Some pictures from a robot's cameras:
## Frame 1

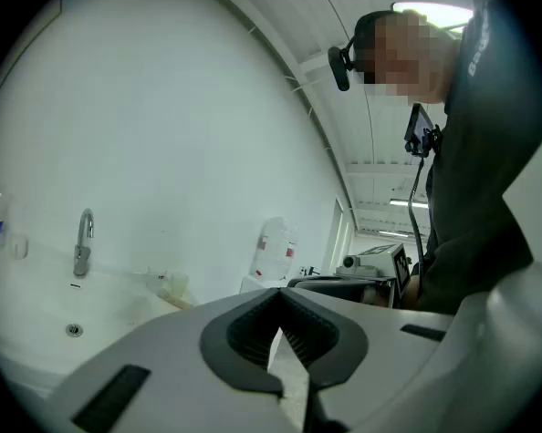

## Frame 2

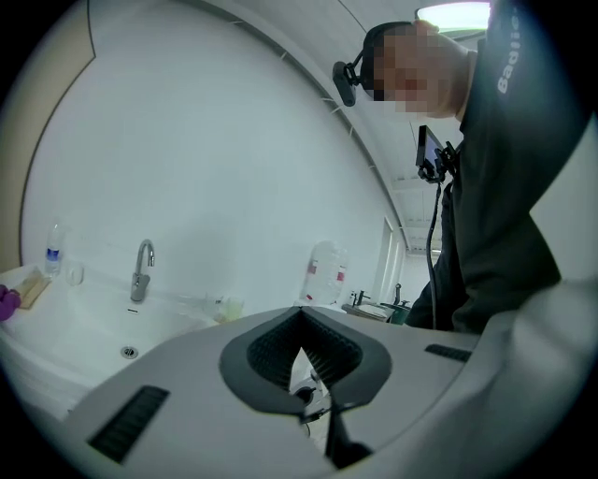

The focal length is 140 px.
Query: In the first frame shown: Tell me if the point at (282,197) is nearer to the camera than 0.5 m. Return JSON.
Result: {"estimate": false}
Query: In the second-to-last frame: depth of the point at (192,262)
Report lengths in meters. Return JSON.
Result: {"estimate_m": 0.70}
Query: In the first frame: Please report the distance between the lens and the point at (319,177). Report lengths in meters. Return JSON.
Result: {"estimate_m": 1.85}
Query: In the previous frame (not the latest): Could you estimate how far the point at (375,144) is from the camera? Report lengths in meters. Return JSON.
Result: {"estimate_m": 1.91}
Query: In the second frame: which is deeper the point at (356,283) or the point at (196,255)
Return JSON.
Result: {"estimate": "point at (356,283)"}
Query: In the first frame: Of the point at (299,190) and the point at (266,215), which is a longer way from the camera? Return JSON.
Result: {"estimate": "point at (299,190)"}
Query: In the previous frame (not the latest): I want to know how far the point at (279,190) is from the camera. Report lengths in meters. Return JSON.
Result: {"estimate_m": 1.25}
